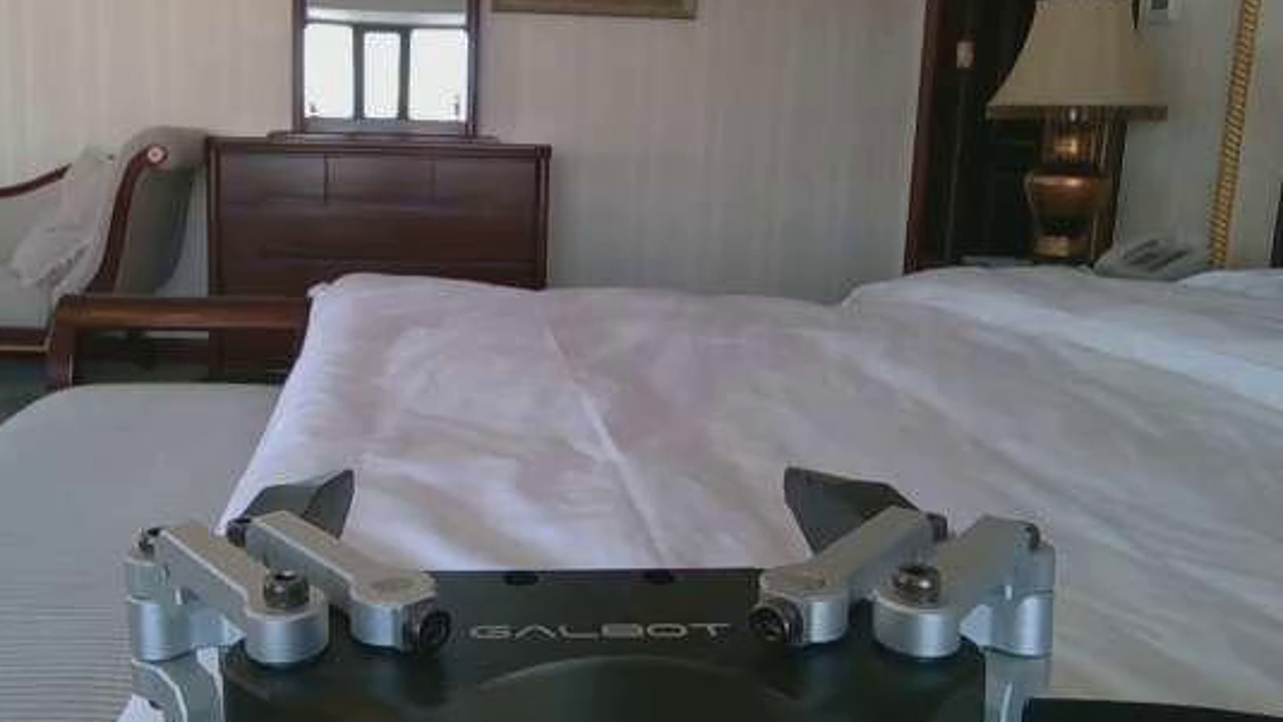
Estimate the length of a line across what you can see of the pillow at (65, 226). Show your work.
True span ≈ 48.7 cm
Edges: (27, 284), (111, 159)
Span in pixels = √((111 - 27)² + (284 - 159)²) = 151 px
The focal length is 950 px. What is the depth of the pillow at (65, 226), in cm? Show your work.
Depth = focal length × true span / span in pixels = 950 × 48.7 / 151 = 306.4 cm
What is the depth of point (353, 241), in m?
3.183
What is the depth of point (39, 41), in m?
3.456
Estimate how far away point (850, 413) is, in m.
0.978
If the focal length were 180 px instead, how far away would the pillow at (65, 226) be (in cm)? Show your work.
Depth = focal length × true span / span in pixels = 180 × 48.7 / 151 = 58.1 cm
